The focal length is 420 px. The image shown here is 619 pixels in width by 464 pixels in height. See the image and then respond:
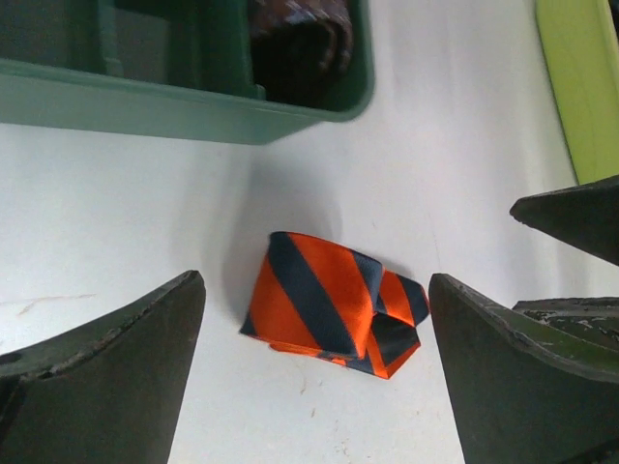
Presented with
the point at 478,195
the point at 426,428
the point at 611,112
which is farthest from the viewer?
the point at 611,112

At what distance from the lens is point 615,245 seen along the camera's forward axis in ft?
0.791

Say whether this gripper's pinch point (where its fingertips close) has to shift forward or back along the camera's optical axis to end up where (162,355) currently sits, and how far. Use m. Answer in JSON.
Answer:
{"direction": "back", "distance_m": 0.036}

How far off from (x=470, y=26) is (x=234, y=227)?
33.6 centimetres

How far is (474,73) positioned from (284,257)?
314mm

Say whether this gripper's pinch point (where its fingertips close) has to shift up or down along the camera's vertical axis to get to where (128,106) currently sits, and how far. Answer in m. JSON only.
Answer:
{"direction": "up", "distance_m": 0.069}

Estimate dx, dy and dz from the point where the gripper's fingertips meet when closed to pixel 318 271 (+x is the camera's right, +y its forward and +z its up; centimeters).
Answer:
(0.3, 7.1, -0.3)

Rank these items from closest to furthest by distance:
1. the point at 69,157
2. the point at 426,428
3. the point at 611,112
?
the point at 69,157
the point at 426,428
the point at 611,112

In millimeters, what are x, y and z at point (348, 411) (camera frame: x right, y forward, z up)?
(28, 290, -126)

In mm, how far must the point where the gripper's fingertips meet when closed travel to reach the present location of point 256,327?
81

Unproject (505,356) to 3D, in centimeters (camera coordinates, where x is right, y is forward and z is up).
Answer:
(4.3, 8.9, -2.7)

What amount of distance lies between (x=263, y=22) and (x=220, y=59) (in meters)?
0.039

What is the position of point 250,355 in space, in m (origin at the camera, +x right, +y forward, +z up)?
(-0.036, 0.254, -0.075)

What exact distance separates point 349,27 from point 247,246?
0.136 m

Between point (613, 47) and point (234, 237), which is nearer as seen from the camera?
point (234, 237)

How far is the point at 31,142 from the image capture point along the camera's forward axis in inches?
7.95

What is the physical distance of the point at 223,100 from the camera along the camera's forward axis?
169 millimetres

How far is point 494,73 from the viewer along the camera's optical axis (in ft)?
1.429

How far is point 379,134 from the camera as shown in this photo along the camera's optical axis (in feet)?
1.088

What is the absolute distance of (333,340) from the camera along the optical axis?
0.217 meters

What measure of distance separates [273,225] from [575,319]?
0.569 ft

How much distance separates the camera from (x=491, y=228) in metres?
0.406

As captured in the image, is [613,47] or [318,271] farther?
[613,47]

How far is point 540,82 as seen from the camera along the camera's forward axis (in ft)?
1.605

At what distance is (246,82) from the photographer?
19.3cm

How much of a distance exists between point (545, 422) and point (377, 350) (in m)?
0.230

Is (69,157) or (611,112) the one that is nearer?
(69,157)
